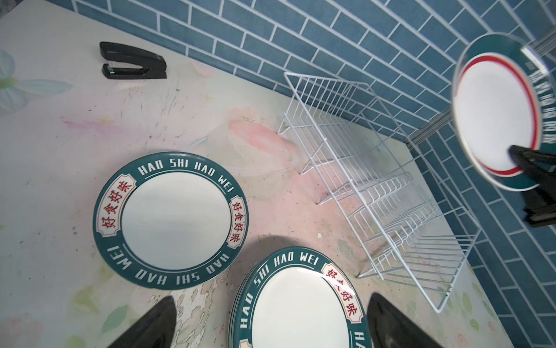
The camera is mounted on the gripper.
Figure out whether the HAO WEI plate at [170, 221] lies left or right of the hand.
left
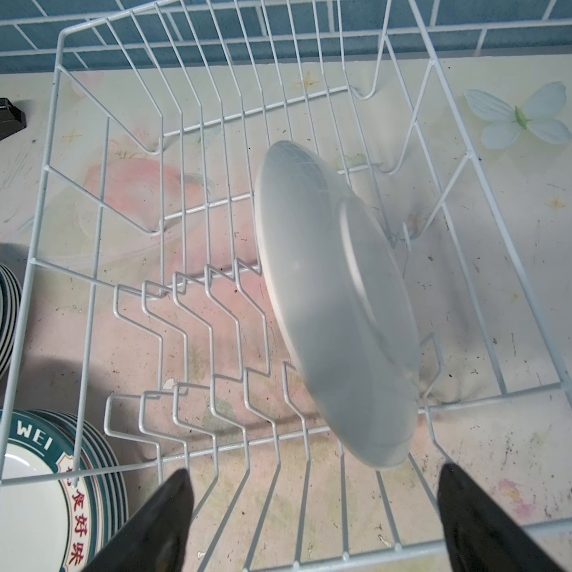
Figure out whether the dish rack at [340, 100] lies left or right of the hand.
right
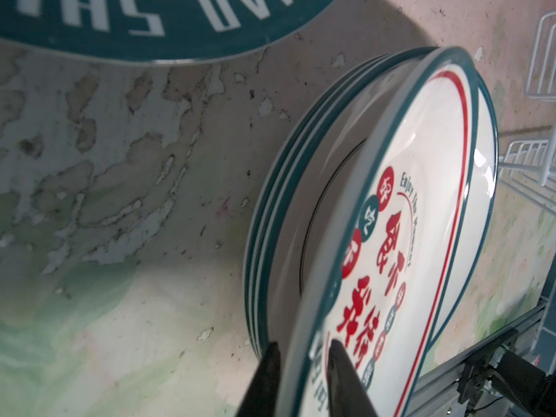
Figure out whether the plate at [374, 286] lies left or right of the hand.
right
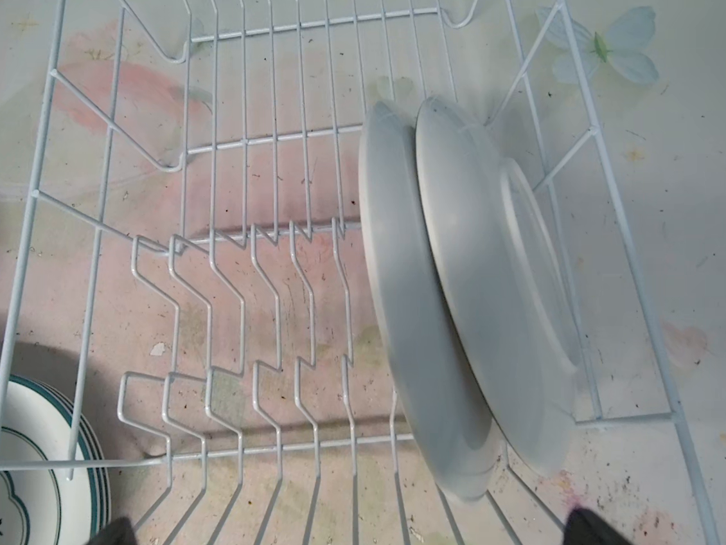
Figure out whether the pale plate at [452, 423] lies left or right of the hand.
right
